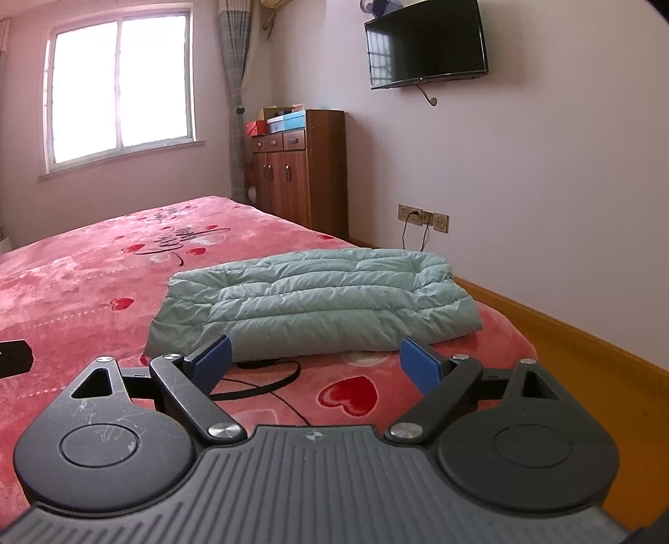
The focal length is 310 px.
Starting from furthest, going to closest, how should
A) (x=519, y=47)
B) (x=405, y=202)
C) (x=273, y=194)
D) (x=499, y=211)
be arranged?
(x=273, y=194) → (x=405, y=202) → (x=499, y=211) → (x=519, y=47)

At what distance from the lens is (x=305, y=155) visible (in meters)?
1.644

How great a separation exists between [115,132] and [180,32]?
3.239ft

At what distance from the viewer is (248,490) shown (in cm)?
4.2

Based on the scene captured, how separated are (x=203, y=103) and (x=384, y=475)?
8.666ft

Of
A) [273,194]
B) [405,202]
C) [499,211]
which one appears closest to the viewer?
[499,211]

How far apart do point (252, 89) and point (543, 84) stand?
2.134 metres

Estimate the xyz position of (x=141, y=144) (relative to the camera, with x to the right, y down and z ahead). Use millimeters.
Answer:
(-1429, -1010, 1953)

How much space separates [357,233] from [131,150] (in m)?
1.808

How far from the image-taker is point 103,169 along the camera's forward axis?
1803 millimetres

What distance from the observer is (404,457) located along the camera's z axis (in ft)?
0.167

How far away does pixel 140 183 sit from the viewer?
2.002 m

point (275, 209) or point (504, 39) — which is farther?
point (275, 209)

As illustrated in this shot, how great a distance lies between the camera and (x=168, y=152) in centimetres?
205.4

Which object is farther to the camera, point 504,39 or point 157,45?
point 157,45

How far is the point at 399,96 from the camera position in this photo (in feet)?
4.215

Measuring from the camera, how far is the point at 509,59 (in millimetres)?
777

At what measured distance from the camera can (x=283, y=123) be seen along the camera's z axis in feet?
5.794

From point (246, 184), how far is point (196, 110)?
754mm

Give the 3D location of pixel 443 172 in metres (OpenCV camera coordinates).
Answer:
(0.508, -0.447, 1.240)

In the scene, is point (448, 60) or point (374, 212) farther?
point (374, 212)

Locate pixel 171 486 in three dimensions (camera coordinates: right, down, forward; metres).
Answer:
(-0.027, 0.037, 0.040)

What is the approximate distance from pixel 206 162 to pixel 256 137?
0.485 m
